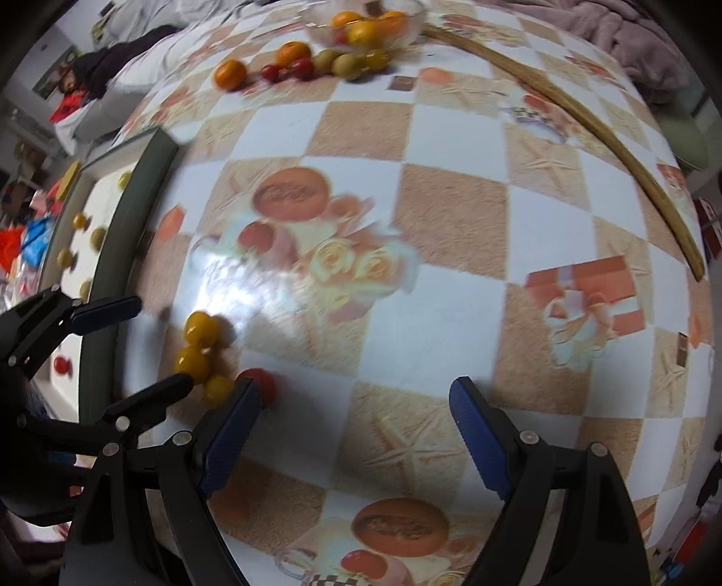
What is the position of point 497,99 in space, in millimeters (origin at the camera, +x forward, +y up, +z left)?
(150, 164, -112)

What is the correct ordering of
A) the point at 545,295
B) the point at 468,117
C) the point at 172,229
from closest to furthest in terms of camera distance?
the point at 545,295
the point at 468,117
the point at 172,229

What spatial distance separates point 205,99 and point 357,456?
1.178ft

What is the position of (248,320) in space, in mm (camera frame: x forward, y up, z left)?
(147, -7, 59)

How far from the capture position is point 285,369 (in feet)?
0.454

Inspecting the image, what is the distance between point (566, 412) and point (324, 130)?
232mm

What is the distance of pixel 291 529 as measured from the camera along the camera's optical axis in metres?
0.119

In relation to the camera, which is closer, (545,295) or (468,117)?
(545,295)

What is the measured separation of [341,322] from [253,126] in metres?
0.177

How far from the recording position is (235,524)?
125 millimetres

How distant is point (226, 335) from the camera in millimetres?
148

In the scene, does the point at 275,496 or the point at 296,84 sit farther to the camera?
the point at 296,84

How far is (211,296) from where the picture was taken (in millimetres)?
154

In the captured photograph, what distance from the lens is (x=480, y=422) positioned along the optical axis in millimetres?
83

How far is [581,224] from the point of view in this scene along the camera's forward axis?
0.409 feet

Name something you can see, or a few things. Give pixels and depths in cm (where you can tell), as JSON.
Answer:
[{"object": "wooden stick", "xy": [586, 117]}, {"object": "white tray", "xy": [139, 189], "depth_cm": 16.5}]

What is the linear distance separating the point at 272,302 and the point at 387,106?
0.525 feet

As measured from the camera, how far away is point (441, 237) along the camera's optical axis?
13.8 cm
